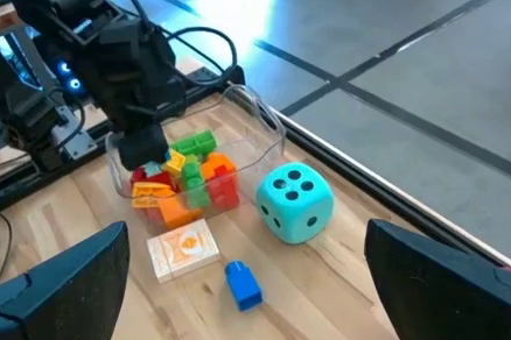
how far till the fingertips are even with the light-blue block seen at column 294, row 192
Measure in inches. 14.4 inches
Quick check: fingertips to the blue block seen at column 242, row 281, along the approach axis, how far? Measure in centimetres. 30.4 centimetres
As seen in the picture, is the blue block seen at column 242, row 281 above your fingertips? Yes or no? no
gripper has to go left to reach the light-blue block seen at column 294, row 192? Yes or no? no
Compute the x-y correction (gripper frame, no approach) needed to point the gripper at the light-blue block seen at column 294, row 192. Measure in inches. 3.3 inches right and 5.5 inches down
